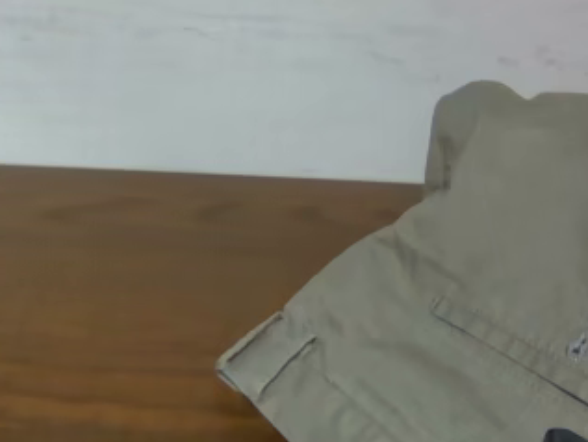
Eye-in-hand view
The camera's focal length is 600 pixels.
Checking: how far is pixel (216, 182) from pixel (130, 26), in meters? It comes to 0.166 m.
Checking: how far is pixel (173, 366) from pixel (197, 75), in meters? It comes to 0.316 m.
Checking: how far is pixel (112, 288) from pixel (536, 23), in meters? It comes to 0.456 m.
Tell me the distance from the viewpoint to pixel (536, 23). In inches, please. The depth is 23.2 in.
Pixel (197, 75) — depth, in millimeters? I'd estimate 578 mm.
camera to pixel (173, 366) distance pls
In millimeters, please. 359 mm or so.
